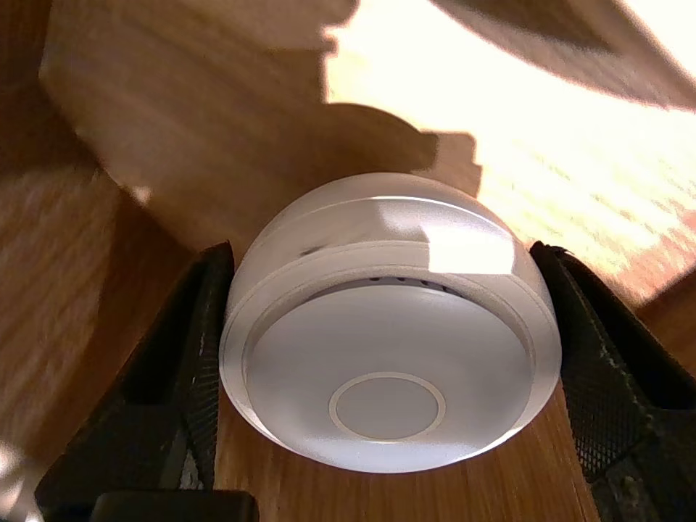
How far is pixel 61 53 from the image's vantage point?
162mm

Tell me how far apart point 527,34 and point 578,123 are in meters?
0.037

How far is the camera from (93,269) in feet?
0.519

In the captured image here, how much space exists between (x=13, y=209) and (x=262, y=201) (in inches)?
3.35

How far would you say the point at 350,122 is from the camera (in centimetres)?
17.1

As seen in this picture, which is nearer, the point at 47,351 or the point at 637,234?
the point at 47,351

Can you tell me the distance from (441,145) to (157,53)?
0.106 m

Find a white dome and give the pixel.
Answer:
(388, 348)

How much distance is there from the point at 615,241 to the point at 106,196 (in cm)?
20.1

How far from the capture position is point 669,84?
16.0 centimetres

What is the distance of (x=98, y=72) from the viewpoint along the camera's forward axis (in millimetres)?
165

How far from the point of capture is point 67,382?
0.134 meters

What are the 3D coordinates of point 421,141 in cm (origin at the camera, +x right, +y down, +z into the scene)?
(2.7, -4.4, 17.4)

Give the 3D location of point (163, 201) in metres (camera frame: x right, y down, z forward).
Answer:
(-0.077, -0.024, 0.191)

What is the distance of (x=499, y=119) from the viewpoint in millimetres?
169

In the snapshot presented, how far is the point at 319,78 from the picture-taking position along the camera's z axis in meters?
0.163
